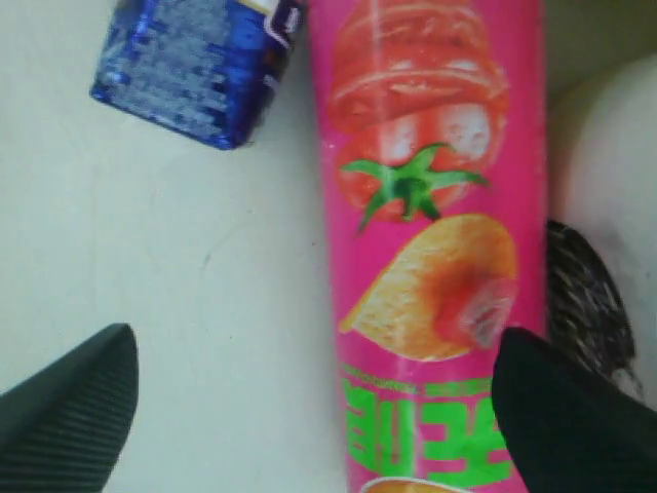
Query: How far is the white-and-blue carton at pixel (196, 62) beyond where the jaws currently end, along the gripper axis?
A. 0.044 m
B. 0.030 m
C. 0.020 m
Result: A
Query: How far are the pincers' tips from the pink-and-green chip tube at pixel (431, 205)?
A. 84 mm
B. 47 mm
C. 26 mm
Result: B
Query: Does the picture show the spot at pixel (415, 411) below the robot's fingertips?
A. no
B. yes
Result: B
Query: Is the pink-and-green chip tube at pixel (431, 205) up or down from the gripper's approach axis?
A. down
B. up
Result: B
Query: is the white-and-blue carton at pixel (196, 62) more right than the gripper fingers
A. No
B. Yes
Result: A
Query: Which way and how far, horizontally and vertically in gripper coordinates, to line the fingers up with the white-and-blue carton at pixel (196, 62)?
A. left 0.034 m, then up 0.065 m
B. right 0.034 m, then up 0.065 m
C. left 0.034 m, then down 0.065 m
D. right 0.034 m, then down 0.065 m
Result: A
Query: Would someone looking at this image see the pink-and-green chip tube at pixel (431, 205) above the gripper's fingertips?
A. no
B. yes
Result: B
